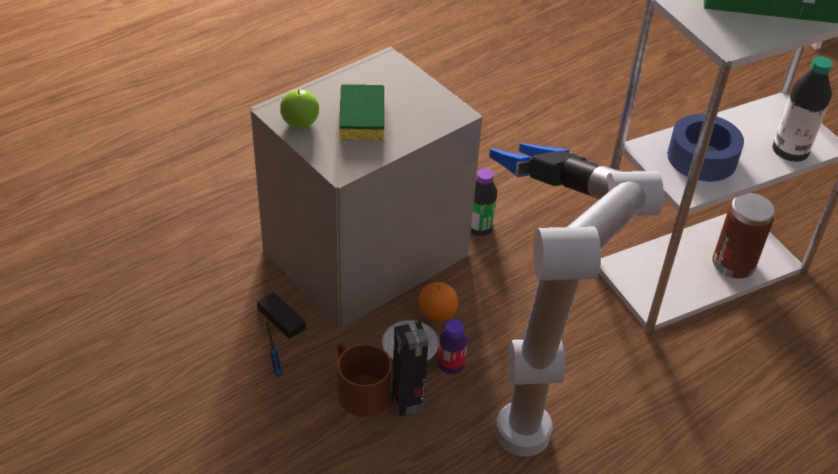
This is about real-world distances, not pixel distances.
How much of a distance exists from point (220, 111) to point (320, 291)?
608 millimetres

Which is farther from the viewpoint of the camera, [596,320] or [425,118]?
[596,320]

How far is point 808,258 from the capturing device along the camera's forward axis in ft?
6.619

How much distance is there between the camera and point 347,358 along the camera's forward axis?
5.870ft

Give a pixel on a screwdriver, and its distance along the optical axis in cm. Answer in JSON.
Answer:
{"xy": [274, 356], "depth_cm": 184.7}

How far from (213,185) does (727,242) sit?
0.985 meters

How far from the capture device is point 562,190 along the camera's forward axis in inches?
86.21

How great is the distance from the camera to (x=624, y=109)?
1776 millimetres

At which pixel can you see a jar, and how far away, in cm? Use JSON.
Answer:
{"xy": [743, 235], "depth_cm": 193.4}

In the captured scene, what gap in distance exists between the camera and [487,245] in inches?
81.55

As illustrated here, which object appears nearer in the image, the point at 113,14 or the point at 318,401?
the point at 318,401

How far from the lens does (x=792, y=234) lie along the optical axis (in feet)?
6.970

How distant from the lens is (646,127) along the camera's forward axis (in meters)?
2.340

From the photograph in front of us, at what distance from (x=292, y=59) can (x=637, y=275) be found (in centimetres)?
94.7

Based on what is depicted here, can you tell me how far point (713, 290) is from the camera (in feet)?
6.534

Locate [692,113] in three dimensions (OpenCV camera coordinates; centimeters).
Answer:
(59.4, -27.0, 238.3)

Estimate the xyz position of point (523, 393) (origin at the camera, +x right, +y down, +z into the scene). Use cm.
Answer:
(15.8, 23.7, 165.8)

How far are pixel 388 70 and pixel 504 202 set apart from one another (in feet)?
1.333
